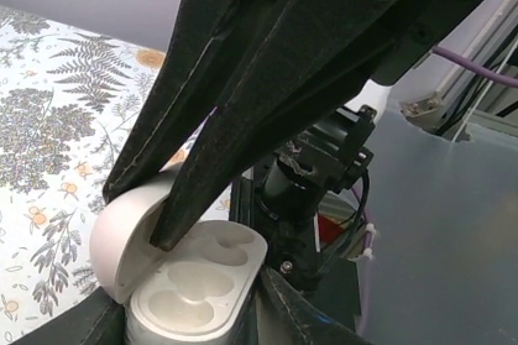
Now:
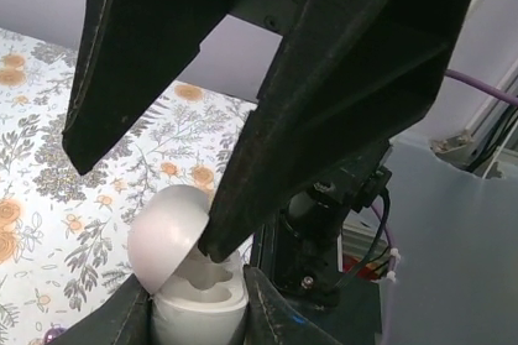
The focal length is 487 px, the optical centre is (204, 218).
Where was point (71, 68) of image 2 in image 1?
[20, 35]
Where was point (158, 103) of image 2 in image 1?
[120, 72]
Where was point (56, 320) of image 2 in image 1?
[26, 328]
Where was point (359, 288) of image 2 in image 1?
[337, 269]
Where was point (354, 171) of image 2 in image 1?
[335, 154]
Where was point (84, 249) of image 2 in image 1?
[51, 245]
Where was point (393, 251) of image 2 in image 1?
[369, 227]
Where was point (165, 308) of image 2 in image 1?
moved
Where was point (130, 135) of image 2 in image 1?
[91, 111]
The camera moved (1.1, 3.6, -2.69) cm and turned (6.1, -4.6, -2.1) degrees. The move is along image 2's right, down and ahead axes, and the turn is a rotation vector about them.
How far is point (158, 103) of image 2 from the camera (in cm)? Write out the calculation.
Same point in image 1: (120, 72)
Lens distortion: small
Corrected for the turn = (120, 72) rotated by (-6.1, 4.6, 2.1) degrees = (166, 126)
Shift in y = 126 − 103 = 23 px
Pixels from centre = 126 − 218 = -92 px
Depth = (focal length × move down − pixels from centre × move ahead) ÷ shift = (487 × 3.6 − (-92) × (-2.69)) ÷ 23 = (1753.2 − 247.48) ÷ 23 = 1505.72 ÷ 23 = 65.5 cm
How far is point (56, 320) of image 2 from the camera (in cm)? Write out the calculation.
Same point in image 1: (26, 328)
Lens distortion: small
Corrected for the turn = (26, 328) rotated by (-6.1, 4.6, 2.1) degrees = (60, 374)
Shift in y = 374 − 320 = 54 px
Pixels from centre = 374 − 218 = 156 px
Depth = (focal length × move down − pixels from centre × move ahead) ÷ shift = (487 × 3.6 − 156 × (-2.69)) ÷ 54 = (1753.2 − (-419.64)) ÷ 54 = 2172.84 ÷ 54 = 40.2 cm
